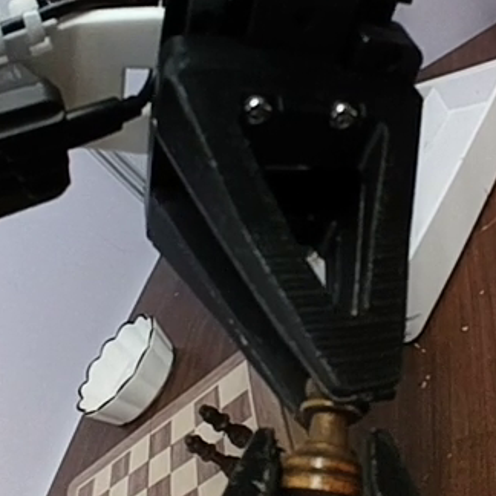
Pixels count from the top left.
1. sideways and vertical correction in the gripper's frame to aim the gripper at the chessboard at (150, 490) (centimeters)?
Aligning the claw with the chessboard at (150, 490) in gripper coordinates takes 13.4 centimeters to the left and 27.7 centimeters down.
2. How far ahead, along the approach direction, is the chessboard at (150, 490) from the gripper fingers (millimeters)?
In the pointing direction, the distance still to close between the jaws and the chessboard at (150, 490) is 152 millimeters.
